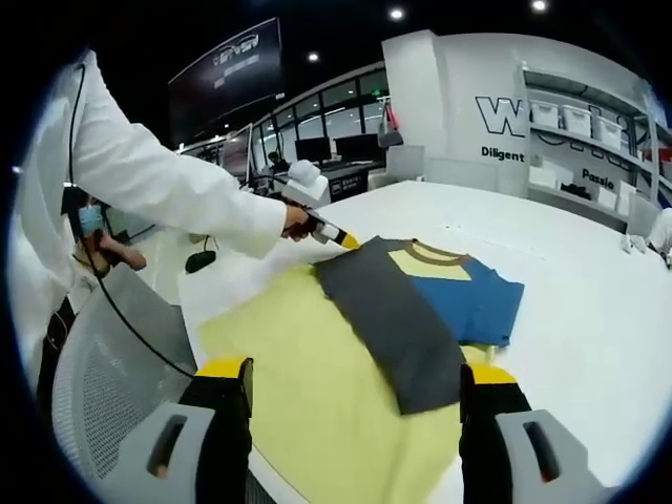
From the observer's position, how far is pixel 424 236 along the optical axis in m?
0.48

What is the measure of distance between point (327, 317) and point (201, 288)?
31.3 centimetres

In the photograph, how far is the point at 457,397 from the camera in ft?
0.54

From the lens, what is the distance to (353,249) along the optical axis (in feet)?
1.48

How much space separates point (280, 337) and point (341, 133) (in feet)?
13.87

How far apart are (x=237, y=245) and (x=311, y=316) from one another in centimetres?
16.3

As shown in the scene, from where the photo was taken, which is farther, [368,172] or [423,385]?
[368,172]

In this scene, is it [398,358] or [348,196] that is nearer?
[398,358]

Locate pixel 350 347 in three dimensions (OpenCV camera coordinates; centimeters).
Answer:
(0.2, 10.0, 24.6)

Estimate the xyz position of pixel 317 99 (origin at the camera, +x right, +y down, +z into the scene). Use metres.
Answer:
(-0.629, -3.361, 3.639)

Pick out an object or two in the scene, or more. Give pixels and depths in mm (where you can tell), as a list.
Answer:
- pale yellow template sheet [315, 390]: 199 mm
- shirt [420, 305]: 281 mm
- white sleeve [158, 179]

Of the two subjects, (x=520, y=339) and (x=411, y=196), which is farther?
(x=411, y=196)

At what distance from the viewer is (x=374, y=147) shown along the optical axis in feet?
9.27

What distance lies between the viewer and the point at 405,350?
0.22 meters

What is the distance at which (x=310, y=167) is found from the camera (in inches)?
13.10

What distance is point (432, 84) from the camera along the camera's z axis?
5.774 ft

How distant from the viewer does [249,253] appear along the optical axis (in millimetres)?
346

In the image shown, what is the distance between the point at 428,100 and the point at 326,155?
1.61 metres
